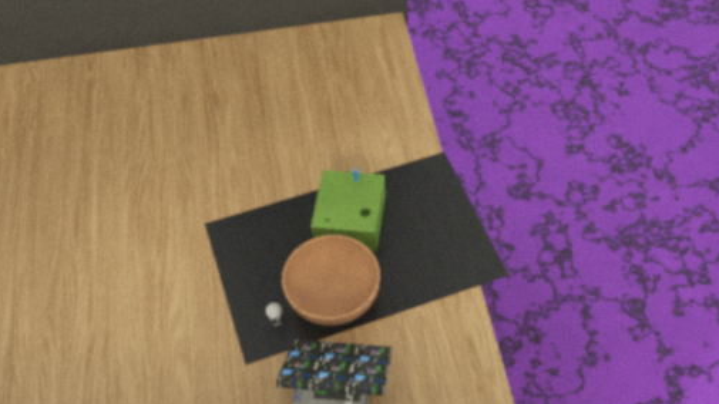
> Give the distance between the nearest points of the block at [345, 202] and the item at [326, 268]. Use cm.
1.4 centimetres
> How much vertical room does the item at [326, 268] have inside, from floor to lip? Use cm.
5.6 centimetres
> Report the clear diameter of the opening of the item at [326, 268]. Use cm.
13.9 centimetres
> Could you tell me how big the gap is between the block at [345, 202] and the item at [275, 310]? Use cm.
12.3 centimetres
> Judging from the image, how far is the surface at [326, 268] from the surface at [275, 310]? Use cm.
11.0 centimetres
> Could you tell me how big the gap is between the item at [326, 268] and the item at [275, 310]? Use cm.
2.2 centimetres
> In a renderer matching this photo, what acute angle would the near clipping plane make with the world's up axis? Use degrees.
54°
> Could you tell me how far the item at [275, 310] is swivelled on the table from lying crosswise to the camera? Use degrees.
75°
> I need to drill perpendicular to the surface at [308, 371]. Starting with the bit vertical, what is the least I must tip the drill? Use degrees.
36°
